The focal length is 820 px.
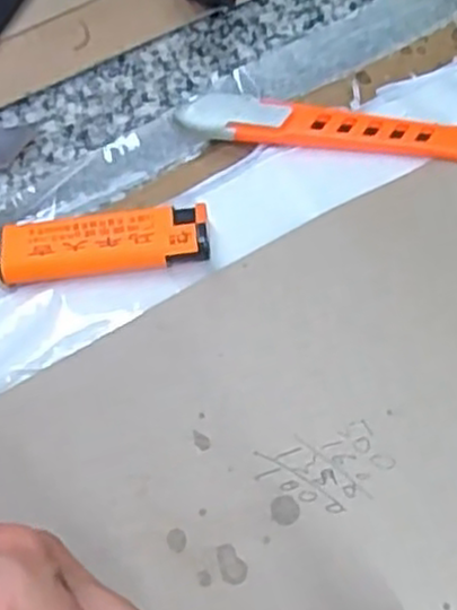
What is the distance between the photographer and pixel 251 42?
368 millimetres

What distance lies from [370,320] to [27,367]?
130mm

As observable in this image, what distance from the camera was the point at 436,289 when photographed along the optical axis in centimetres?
31.8

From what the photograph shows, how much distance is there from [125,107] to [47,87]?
0.035m

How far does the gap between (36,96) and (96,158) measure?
4.1 centimetres

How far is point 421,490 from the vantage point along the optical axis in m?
0.291

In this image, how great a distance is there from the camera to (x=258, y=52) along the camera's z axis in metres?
0.365

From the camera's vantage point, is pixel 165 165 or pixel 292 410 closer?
pixel 292 410

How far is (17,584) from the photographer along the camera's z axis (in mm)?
204

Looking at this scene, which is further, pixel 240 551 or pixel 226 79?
pixel 226 79

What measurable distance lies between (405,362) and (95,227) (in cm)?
12.8

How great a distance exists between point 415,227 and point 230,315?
0.271 feet

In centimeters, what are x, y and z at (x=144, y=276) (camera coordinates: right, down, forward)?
(-3.2, -1.1, 31.8)

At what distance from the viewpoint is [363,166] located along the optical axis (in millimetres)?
338

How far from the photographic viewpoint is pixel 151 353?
1.014 feet

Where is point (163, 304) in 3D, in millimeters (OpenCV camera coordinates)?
(-25, 0, 316)

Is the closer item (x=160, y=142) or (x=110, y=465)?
(x=110, y=465)

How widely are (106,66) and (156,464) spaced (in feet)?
0.578

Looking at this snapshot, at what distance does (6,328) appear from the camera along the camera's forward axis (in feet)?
1.030

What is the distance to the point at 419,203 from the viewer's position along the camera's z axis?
333 mm

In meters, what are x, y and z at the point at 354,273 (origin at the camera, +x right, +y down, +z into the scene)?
(0.049, -0.012, 0.319)
